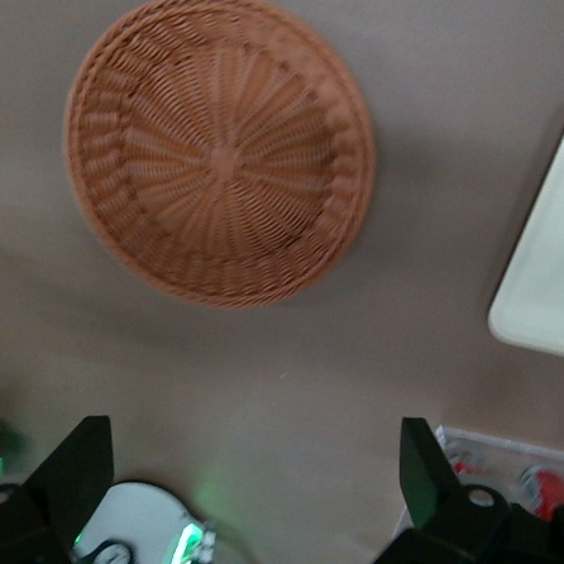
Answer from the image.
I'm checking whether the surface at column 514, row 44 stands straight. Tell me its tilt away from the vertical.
approx. 90°
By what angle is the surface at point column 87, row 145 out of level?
approx. 64°
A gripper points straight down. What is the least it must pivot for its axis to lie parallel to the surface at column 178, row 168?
approx. 85°
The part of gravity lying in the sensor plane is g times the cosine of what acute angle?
approx. 63°
